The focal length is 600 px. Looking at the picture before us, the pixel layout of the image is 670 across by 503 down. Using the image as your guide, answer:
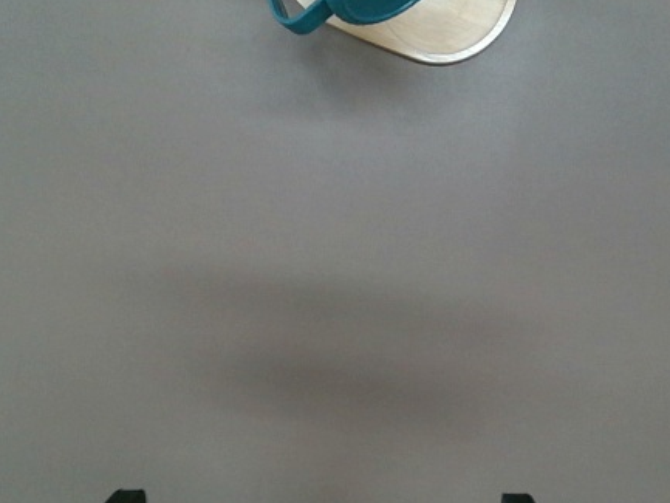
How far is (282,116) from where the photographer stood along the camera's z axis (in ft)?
1.882

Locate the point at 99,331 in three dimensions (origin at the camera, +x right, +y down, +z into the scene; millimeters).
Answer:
(-243, 84, 629)

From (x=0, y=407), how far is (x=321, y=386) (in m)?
0.350

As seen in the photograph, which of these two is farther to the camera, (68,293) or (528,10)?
(68,293)

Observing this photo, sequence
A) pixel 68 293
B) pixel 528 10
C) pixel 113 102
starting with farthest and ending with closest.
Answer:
pixel 68 293 > pixel 113 102 > pixel 528 10

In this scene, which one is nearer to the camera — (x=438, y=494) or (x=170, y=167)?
(x=170, y=167)

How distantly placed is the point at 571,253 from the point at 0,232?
1.865ft

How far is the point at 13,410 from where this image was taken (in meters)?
0.654

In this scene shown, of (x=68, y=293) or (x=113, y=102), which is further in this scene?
(x=68, y=293)

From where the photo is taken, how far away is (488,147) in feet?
1.847

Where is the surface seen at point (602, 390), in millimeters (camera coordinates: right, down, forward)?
(276, 143, 597)

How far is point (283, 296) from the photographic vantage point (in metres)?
0.606

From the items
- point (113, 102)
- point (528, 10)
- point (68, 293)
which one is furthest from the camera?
point (68, 293)

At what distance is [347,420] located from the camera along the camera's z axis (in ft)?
2.053

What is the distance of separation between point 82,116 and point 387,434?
1.440ft

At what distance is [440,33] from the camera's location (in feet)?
1.781

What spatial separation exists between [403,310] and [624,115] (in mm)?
278

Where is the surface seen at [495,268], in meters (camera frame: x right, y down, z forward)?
(0.159, 0.017, 0.583)

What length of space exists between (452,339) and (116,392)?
0.358 meters

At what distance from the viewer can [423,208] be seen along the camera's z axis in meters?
0.578

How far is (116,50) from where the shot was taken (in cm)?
57.5

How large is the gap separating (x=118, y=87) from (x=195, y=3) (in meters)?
0.107

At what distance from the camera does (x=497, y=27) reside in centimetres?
53.6
